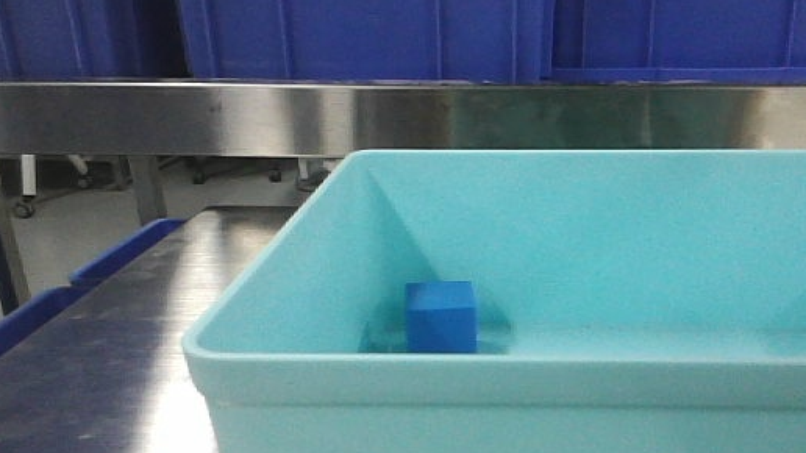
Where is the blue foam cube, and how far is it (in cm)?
(442, 316), 37.6 cm
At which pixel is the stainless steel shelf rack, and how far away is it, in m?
(202, 121), 0.634 m
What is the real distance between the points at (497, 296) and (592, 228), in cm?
6.5
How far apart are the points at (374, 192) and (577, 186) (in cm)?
10.9
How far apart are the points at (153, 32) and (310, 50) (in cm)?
18.5
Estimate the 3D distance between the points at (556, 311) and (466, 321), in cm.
7.3
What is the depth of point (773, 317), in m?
0.430
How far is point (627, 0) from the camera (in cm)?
76.3
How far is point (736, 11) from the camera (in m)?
0.767
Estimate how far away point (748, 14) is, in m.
0.768
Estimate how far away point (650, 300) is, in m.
0.426
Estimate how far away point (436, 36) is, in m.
0.679
